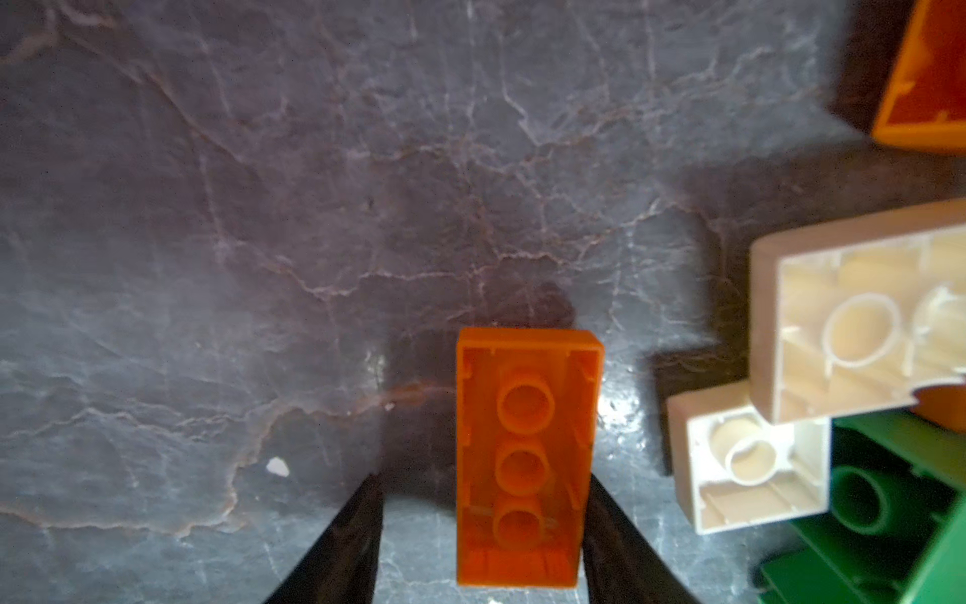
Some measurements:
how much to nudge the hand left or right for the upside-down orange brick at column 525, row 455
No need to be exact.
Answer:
That's 1 cm right.
